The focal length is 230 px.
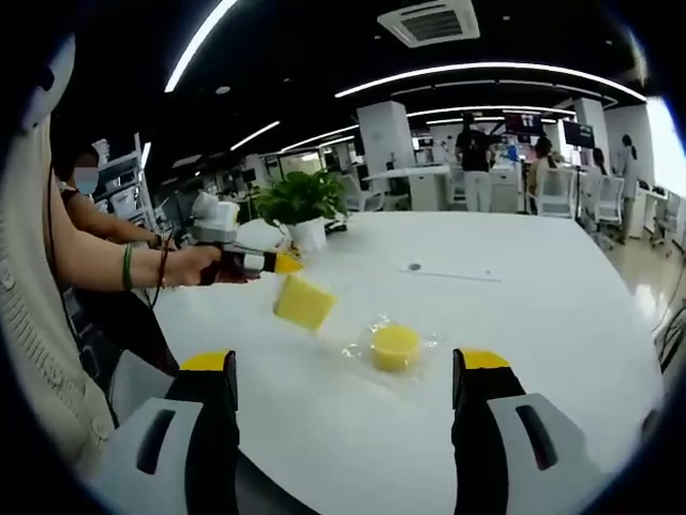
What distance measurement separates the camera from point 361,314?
1.591 ft

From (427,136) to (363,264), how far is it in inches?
240.75

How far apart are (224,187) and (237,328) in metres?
6.070

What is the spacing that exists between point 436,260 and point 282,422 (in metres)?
0.573

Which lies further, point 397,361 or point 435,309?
point 435,309

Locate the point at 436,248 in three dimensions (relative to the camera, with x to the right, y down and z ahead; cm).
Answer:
(30.4, -1.7, 70.7)

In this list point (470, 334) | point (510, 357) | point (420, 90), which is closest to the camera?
point (510, 357)

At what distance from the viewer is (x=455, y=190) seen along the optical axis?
2.859 metres

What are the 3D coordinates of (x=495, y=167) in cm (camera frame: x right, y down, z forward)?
(198.5, -112.6, 234.1)

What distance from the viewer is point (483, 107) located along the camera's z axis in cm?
429.0

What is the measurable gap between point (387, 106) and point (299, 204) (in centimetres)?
539.9

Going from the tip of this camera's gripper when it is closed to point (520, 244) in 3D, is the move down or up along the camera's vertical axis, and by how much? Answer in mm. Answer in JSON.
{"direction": "up", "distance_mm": 87}

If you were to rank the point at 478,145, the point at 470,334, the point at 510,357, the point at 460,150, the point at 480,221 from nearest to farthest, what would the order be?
the point at 510,357, the point at 470,334, the point at 480,221, the point at 478,145, the point at 460,150

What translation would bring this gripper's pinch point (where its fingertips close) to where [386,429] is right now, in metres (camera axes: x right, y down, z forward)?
(0.045, 0.182, 0.106)

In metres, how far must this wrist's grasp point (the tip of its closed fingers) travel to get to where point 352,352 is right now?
0.290

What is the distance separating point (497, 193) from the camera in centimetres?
240.3

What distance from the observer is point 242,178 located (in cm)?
547.3

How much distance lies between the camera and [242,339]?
46.9 centimetres

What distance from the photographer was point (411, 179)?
10.184 feet

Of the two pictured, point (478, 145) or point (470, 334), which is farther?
point (478, 145)

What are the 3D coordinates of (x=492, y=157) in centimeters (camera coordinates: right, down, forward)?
(183.4, -119.6, 218.9)

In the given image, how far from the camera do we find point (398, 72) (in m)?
2.959

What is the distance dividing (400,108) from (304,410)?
6.350m

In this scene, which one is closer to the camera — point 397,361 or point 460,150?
point 397,361

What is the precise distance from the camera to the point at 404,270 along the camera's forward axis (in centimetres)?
62.2

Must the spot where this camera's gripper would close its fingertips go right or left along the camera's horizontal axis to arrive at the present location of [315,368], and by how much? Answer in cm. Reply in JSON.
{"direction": "left", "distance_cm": 6.3}

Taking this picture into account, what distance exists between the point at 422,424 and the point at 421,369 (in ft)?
0.332
